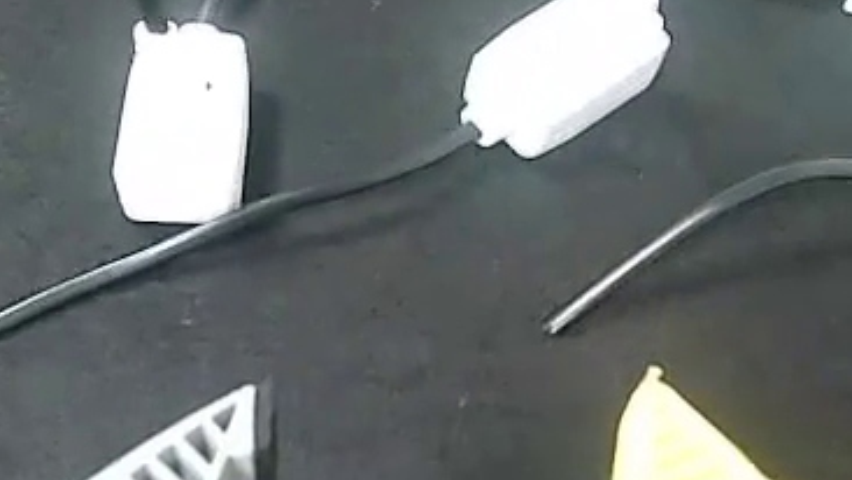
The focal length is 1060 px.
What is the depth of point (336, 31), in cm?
29.9
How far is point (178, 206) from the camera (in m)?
0.26
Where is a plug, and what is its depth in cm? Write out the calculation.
Position in the image: (569, 64)
Endpoints: (547, 5), (633, 96)
Apparent size = sqrt((633 - 547)**2 + (96 - 5)**2) = 125 px
Real size ~ 3.4 cm
Distance = focal length * real size / apparent size = 1060 * 3.4 / 125 = 28.8 cm
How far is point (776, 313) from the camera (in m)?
0.26
